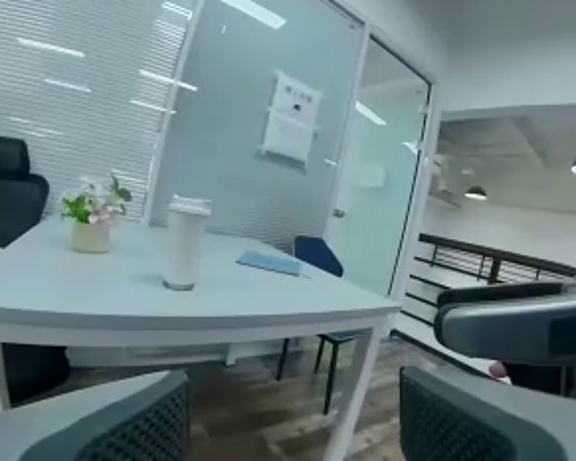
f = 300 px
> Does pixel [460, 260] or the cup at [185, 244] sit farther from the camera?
Pixel [460, 260].
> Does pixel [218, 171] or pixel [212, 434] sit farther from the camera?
Pixel [218, 171].
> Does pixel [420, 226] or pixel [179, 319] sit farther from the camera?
Pixel [420, 226].
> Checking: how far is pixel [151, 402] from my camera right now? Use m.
0.065 m.
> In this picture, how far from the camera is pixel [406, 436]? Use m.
0.082 m.
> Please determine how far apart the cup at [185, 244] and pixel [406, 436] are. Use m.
0.590 m.
